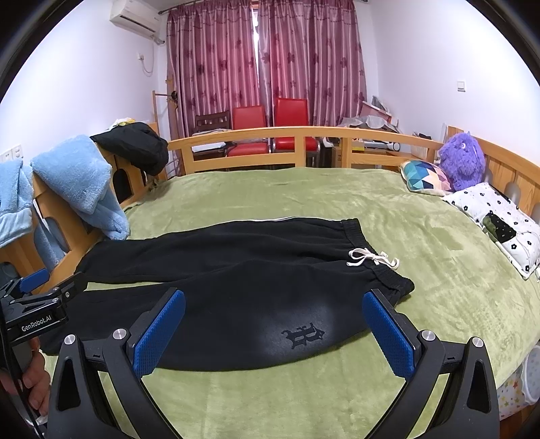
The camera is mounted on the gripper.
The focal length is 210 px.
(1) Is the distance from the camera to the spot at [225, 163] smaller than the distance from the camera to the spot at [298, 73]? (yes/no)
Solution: Yes
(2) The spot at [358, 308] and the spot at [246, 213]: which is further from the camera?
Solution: spot at [246, 213]
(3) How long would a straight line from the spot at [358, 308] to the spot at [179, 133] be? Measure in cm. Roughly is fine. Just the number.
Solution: 269
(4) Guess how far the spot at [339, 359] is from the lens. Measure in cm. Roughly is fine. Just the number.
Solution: 30
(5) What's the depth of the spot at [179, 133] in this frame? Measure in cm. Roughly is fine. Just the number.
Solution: 223
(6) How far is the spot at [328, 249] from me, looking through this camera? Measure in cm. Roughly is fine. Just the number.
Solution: 51
